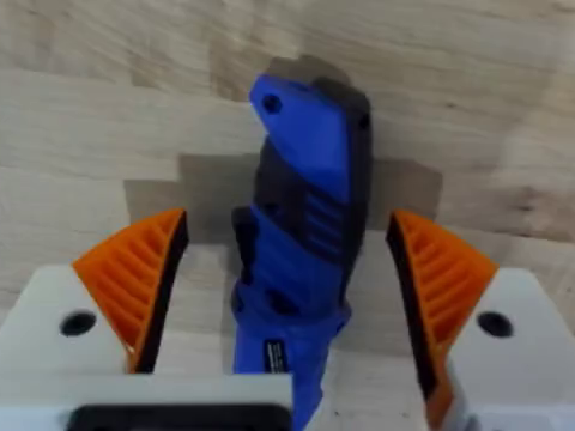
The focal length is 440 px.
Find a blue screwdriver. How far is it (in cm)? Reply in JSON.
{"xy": [298, 240], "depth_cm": 17.6}
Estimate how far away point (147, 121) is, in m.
0.192
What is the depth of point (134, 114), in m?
0.191
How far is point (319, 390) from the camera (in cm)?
22.3
